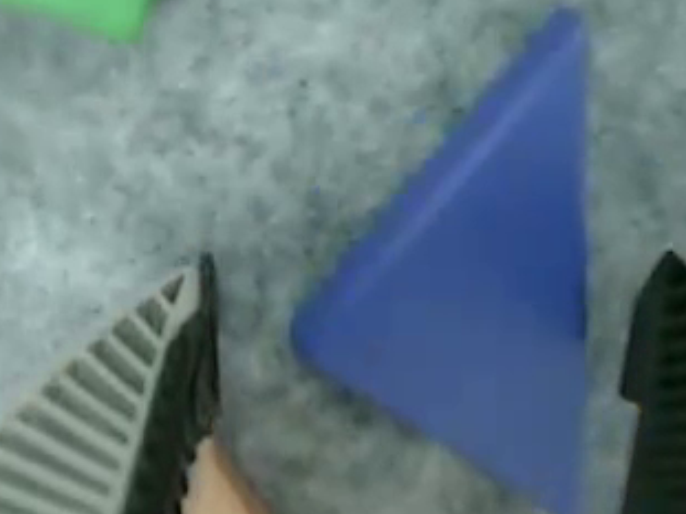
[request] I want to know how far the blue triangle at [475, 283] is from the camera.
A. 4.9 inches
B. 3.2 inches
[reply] A. 4.9 inches
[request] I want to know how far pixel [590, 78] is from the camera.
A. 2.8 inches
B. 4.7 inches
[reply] B. 4.7 inches
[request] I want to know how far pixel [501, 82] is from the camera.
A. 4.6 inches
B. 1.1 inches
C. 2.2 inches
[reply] A. 4.6 inches
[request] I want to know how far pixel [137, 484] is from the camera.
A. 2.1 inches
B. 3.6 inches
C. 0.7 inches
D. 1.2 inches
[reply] B. 3.6 inches
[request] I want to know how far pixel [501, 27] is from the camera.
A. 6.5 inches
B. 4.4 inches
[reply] B. 4.4 inches
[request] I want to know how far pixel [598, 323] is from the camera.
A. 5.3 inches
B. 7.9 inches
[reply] A. 5.3 inches
